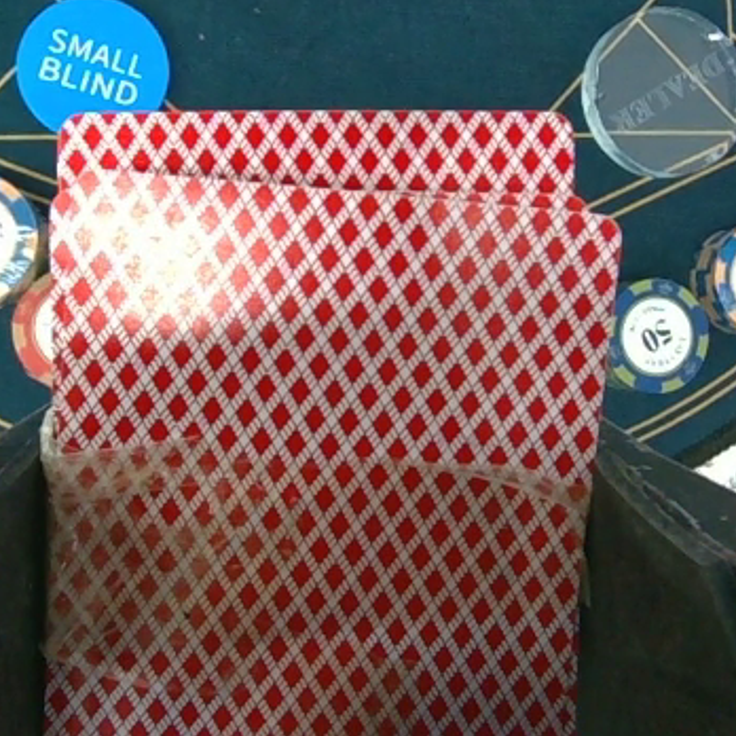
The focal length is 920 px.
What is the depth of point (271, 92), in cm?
32.1
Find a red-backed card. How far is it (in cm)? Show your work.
Pixel: (369, 151)
Opposite edges: (60, 143), (574, 158)
Span in pixels = √((574 − 60)² + (158 − 143)²) = 514 px
Real span ≈ 6.1 cm
Depth = focal length × real span / span in pixels = 920 × 6.1 / 514 = 10.9 cm
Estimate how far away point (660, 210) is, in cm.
34.5
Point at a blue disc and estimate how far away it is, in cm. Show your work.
Pixel: (89, 47)
Opposite edges: (18, 73), (160, 43)
Span in pixels = √((160 − 18)² + (73 − 43)²) = 145 px
Real span ≈ 4.8 cm
Depth = focal length × real span / span in pixels = 920 × 4.8 / 145 = 30.5 cm
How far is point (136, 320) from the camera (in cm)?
10.4
